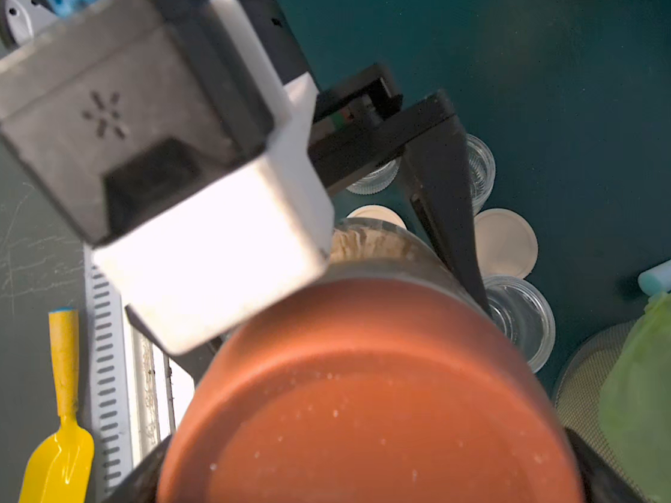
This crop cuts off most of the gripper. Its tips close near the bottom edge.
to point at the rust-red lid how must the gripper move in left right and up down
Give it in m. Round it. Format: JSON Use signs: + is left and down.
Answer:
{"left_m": 0.00, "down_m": -0.02}
